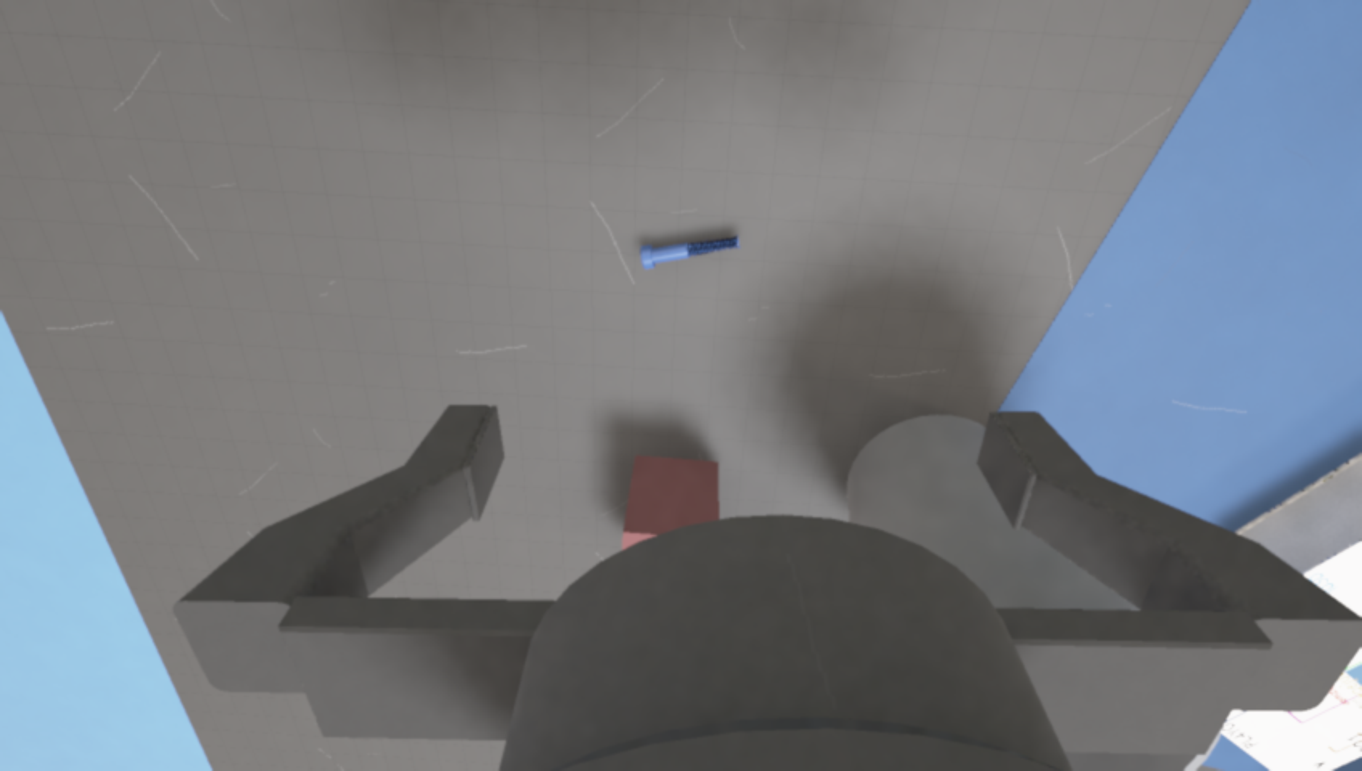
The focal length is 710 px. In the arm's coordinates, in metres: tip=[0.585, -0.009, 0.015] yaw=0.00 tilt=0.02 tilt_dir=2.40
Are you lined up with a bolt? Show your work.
Bolt: at (685, 251)
Where the gripper would land: (729, 256)
Error right in the image ≈ -0.015 m
Error up in the image ≈ 0.003 m
Image right, in the arm's axes = (cos(yaw), sin(yaw)) = (cos(0.00), sin(0.00)) = (1.000, 0.000)
Image up, in the arm's axes = (-sin(yaw), cos(yaw)) = (0.000, 1.000)
Move = error right × image right + error up × image up = -0.015 × (1.000, 0.000) + 0.003 × (0.000, 1.000) = (-0.015, 0.003) m
Target = tip + move = (0.585, -0.009) + (-0.015, 0.003) = (0.570, -0.006) m
Length of the move = √((-0.015)² + 0.003²) = 0.015 m
Lined up (within 0.02 m)? 0.015 < 0.02, so yes
